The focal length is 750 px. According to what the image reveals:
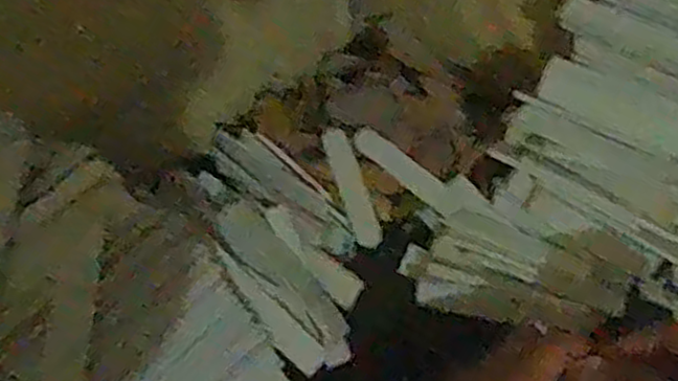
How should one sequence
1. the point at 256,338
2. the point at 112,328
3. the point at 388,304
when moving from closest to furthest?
the point at 112,328 < the point at 256,338 < the point at 388,304

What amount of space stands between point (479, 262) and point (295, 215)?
126 millimetres

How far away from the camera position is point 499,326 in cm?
47.0

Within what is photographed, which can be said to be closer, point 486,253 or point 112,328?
point 112,328

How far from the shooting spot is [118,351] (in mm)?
399

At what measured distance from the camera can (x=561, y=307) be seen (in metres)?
0.46

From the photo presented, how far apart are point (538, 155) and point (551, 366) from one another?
0.445 ft

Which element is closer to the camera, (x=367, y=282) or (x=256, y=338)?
(x=256, y=338)

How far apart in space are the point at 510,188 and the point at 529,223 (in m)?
0.03

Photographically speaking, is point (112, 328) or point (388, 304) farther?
point (388, 304)

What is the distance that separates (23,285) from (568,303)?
310 millimetres

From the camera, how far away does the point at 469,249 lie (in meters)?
0.50

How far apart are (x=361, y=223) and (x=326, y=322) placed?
80 millimetres

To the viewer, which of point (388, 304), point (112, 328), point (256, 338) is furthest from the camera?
point (388, 304)

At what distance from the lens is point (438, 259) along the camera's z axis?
1.639 ft

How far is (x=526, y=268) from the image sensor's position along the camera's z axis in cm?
47.8

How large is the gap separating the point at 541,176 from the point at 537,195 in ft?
0.04

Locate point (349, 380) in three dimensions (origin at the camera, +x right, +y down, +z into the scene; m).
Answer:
(0.007, 0.116, 0.458)

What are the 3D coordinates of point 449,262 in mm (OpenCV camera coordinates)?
(74, 48, 497)

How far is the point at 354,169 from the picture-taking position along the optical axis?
1.742ft

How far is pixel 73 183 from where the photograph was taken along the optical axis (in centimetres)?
38.8

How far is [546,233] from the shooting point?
477 mm

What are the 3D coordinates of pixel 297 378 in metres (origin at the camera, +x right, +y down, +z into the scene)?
(-0.025, 0.113, 0.453)
